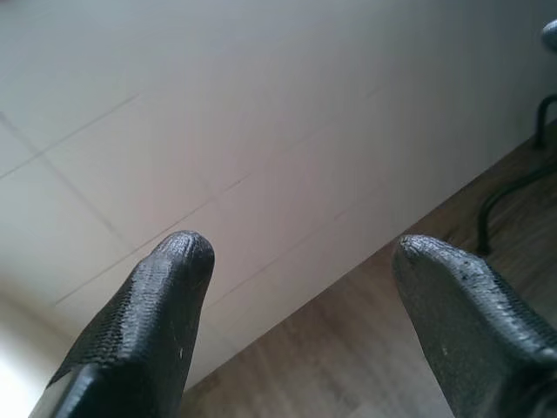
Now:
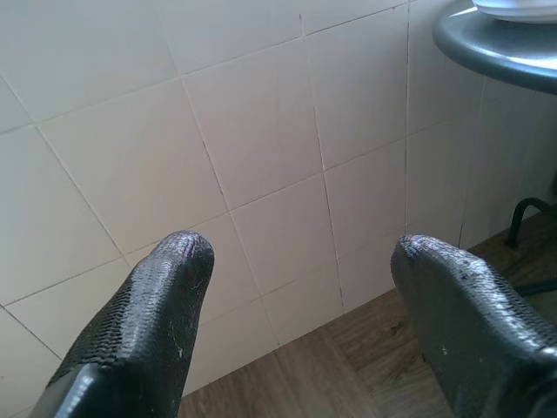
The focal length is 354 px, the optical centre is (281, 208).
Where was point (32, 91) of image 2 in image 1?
[147, 56]
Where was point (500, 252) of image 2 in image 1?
[530, 157]
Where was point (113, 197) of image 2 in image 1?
[207, 139]
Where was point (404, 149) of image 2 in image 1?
[428, 69]
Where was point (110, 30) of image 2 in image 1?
out of view
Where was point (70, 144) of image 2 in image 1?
[174, 97]
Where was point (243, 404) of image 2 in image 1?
[328, 321]
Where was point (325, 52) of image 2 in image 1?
out of view
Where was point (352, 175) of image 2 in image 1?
[387, 99]
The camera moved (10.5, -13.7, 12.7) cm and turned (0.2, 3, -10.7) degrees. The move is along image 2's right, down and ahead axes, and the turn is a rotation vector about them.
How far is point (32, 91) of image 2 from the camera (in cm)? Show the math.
Same point in image 1: (147, 56)
Lens distortion: small
With the camera's turn undone = (147, 56) rotated by (-0.2, -3, 10.7) degrees = (157, 30)
Disparity in x = 157 - 32 = 125 px
Pixels from centre = 157 - 281 = -124 px
Depth = (focal length · move right - pixels from centre · move ahead) / disparity = (354 · 10.5 - (-124) · 12.7) / 125 = (3717 - (-1574.8)) / 125 = 5291.8 / 125 = 42.3 cm
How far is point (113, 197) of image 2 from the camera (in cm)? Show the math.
Same point in image 1: (207, 139)
Lens distortion: small
With the camera's turn undone = (207, 139) rotated by (-0.2, -3, 10.7) degrees = (202, 125)
Disparity in x = 202 - 113 = 89 px
Pixels from centre = 202 - 281 = -79 px
Depth = (focal length · move right - pixels from centre · move ahead) / disparity = (354 · 10.5 - (-79) · 12.7) / 89 = (3717 - (-1003.3)) / 89 = 4720.3 / 89 = 53.0 cm
